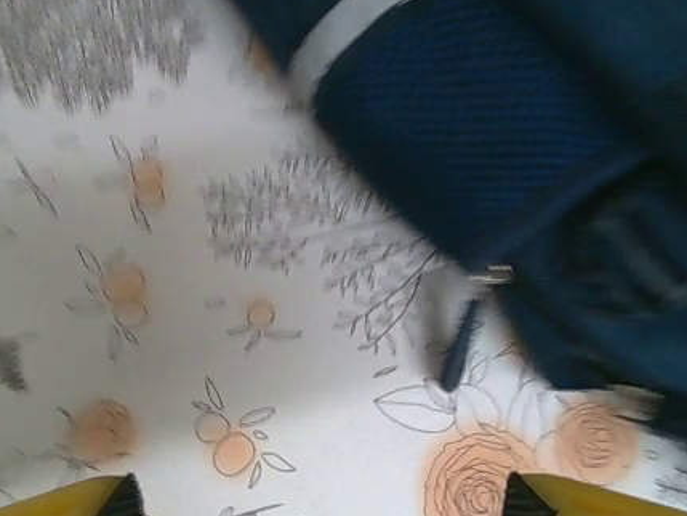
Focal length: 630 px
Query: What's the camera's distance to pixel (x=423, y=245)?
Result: 8.3 inches
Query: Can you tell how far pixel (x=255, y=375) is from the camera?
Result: 7.4 inches
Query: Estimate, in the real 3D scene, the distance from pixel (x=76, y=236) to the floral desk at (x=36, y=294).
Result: 0.8 inches
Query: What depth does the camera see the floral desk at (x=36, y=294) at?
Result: 7.2 inches
